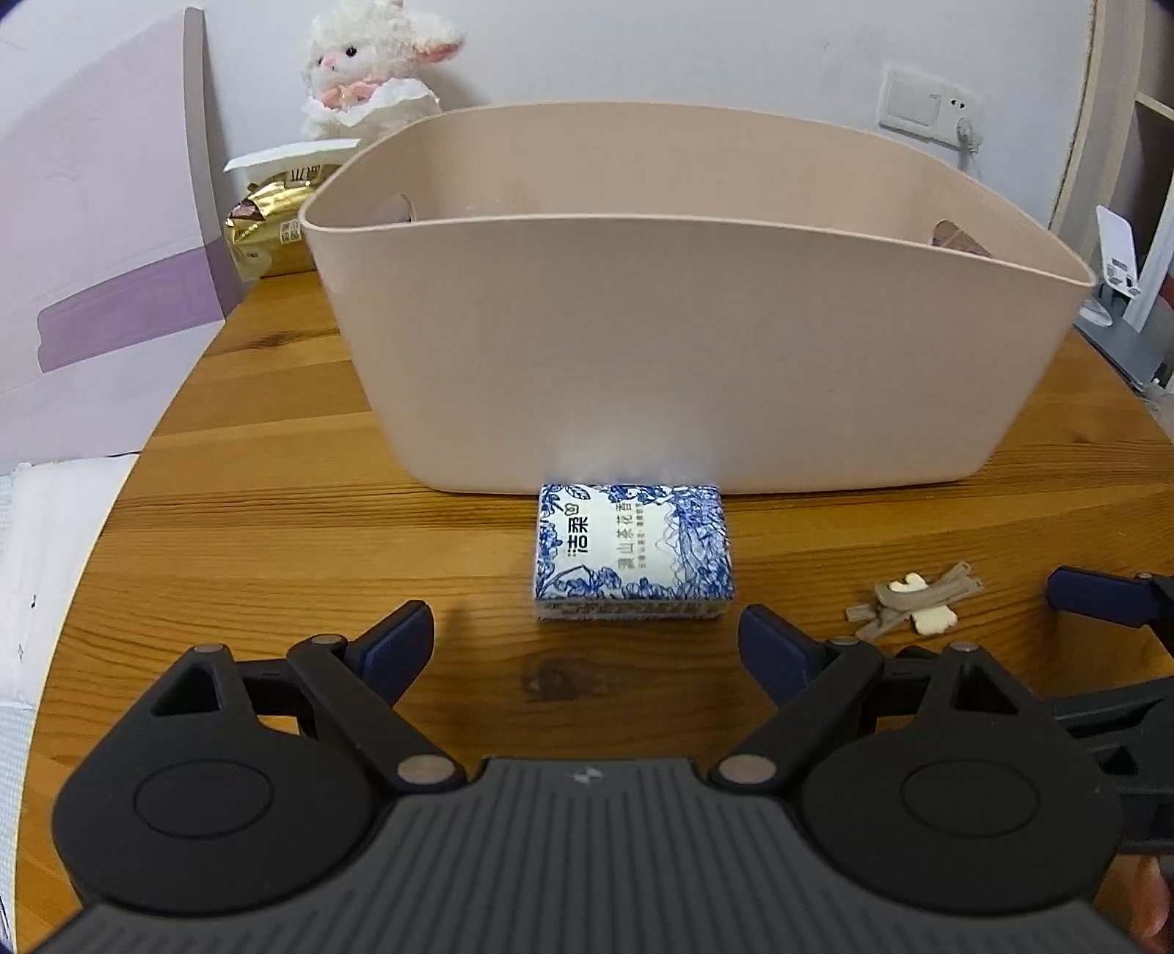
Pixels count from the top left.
what is distance of the blue-and-white patterned tissue pack to the camera Answer: Roughly 0.17 metres.
0.08 metres wide hole, the blue-and-white patterned tissue pack pass or not Answer: Yes.
Can you tell how far the beige bin is from the camera? Answer: Roughly 0.14 metres.
